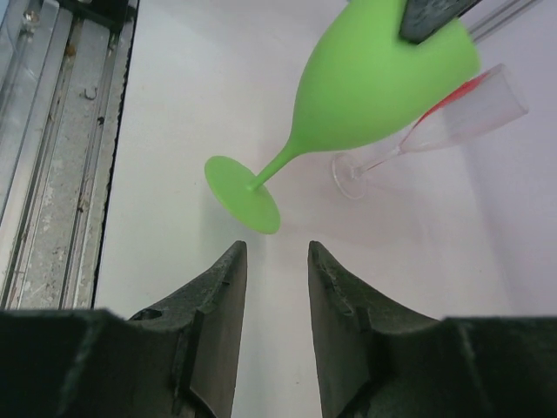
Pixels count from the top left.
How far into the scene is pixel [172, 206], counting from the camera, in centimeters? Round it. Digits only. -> 29
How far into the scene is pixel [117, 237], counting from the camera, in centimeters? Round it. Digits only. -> 26
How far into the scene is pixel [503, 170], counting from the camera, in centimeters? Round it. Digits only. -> 72
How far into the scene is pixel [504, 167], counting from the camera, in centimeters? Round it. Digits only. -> 72
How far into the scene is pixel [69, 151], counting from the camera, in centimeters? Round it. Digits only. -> 26
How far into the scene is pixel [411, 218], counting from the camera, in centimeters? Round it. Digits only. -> 53
